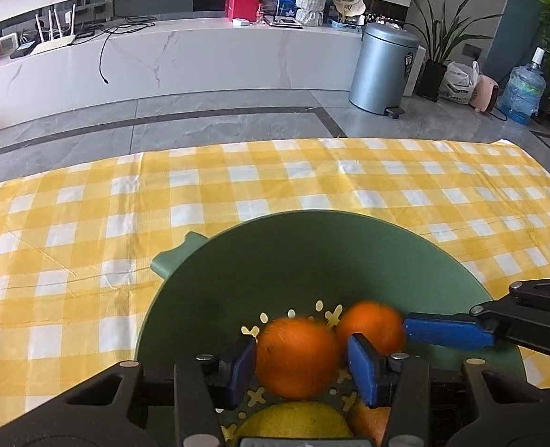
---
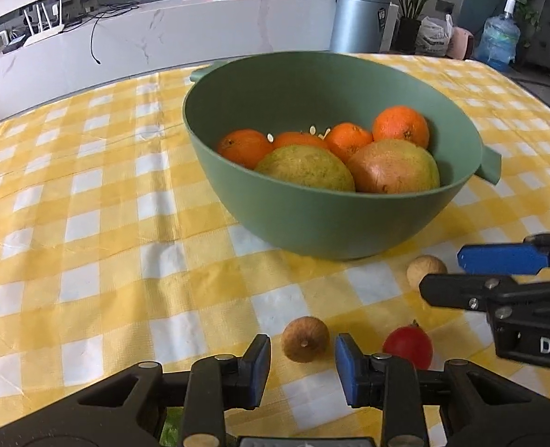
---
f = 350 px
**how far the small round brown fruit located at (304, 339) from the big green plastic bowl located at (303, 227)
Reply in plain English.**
The straight-line distance between the small round brown fruit located at (304, 339) and the big green plastic bowl located at (303, 227) is 5.6 centimetres.

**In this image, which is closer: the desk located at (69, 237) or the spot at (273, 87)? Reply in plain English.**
Of the desk located at (69, 237) and the spot at (273, 87), nearest the camera position is the desk located at (69, 237).

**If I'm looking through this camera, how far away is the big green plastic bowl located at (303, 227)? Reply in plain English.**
The big green plastic bowl located at (303, 227) is at a depth of 17.7 centimetres.

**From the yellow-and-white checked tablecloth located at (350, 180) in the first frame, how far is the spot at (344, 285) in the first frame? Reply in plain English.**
distance from the yellow-and-white checked tablecloth located at (350, 180) in the first frame to the spot at (344, 285) in the first frame is roughly 17.4 centimetres

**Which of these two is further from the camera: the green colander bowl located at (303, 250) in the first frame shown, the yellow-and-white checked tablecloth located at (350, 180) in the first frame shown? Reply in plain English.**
Seen from the camera, of the green colander bowl located at (303, 250) in the first frame shown and the yellow-and-white checked tablecloth located at (350, 180) in the first frame shown the further one is the yellow-and-white checked tablecloth.

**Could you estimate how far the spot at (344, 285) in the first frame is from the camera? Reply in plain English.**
The depth of the spot at (344, 285) in the first frame is 23.6 centimetres.

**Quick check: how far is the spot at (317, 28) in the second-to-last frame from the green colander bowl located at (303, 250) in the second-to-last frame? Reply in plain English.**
Measured point to point, the spot at (317, 28) in the second-to-last frame and the green colander bowl located at (303, 250) in the second-to-last frame are 155.7 centimetres apart.

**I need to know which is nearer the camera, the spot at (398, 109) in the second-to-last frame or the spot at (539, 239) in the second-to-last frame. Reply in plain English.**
Between the spot at (398, 109) in the second-to-last frame and the spot at (539, 239) in the second-to-last frame, the one closer to the camera is the spot at (539, 239) in the second-to-last frame.

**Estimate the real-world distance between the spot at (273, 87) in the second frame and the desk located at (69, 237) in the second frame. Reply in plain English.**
The desk located at (69, 237) in the second frame lies at a distance from the spot at (273, 87) in the second frame of about 20.6 centimetres.

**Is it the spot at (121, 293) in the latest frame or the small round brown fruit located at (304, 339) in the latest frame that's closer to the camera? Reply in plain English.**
Of the spot at (121, 293) in the latest frame and the small round brown fruit located at (304, 339) in the latest frame, the one in front from the camera's view is the small round brown fruit located at (304, 339) in the latest frame.

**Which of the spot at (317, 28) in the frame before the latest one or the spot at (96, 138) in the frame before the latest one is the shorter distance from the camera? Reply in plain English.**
Weighing the spot at (317, 28) in the frame before the latest one against the spot at (96, 138) in the frame before the latest one for camera distance, the nearer is the spot at (96, 138) in the frame before the latest one.

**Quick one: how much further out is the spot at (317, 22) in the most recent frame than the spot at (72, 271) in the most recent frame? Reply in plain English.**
Seen from the camera, the spot at (317, 22) in the most recent frame lies further off than the spot at (72, 271) in the most recent frame by about 133.9 centimetres.

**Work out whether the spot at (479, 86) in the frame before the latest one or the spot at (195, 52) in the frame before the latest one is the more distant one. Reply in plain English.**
Of the spot at (479, 86) in the frame before the latest one and the spot at (195, 52) in the frame before the latest one, the one sitting further away is the spot at (479, 86) in the frame before the latest one.

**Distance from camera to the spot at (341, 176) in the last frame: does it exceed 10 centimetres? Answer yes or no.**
yes

